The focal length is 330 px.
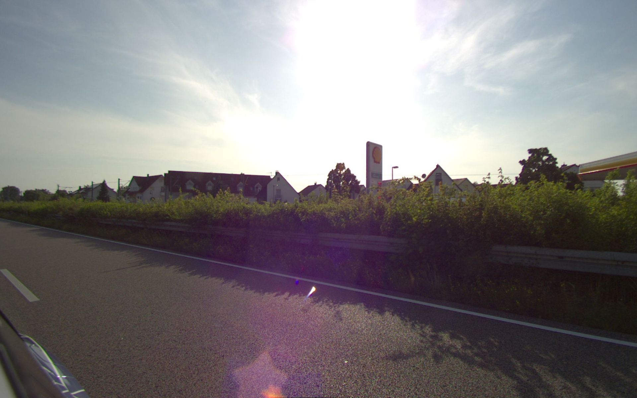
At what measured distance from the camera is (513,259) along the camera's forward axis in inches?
196

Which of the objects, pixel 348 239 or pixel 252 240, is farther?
pixel 252 240

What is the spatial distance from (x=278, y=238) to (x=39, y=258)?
6.84m

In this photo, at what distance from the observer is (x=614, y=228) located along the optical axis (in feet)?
15.2

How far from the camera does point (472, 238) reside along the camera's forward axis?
519cm

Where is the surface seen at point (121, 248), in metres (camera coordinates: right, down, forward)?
(-6.44, 1.66, 11.10)

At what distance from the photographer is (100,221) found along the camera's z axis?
58.3 feet

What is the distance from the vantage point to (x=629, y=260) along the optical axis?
13.9 feet

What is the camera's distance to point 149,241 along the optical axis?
1197 centimetres

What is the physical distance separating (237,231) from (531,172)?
5164cm

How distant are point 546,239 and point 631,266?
3.08ft

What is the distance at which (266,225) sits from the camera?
8376 millimetres

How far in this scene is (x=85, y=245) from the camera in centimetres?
1239

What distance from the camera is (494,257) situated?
201 inches

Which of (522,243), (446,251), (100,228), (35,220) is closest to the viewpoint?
(522,243)

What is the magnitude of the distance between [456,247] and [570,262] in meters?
1.49

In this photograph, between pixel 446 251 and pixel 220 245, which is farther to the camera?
pixel 220 245

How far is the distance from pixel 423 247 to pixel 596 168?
109 feet

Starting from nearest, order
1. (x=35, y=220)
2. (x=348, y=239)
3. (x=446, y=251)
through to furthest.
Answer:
(x=446, y=251)
(x=348, y=239)
(x=35, y=220)

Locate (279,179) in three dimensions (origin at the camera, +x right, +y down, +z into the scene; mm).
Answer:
(-7765, -4011, 75694)

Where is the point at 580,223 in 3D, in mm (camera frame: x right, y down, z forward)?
(3737, 344, 4627)

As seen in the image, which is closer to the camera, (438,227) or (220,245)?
(438,227)

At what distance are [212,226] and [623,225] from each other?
9.39 m
